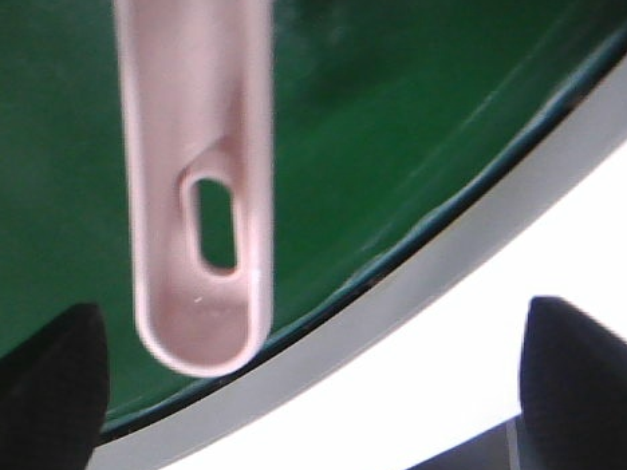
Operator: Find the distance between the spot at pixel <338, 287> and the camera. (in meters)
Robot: about 0.270 m
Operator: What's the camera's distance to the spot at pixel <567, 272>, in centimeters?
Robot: about 19.4 cm
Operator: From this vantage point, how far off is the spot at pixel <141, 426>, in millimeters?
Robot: about 345 mm
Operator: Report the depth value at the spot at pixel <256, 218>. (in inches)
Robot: about 5.6 in
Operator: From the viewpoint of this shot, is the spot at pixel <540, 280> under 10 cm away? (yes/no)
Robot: no
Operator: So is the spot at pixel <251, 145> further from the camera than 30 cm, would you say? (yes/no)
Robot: no
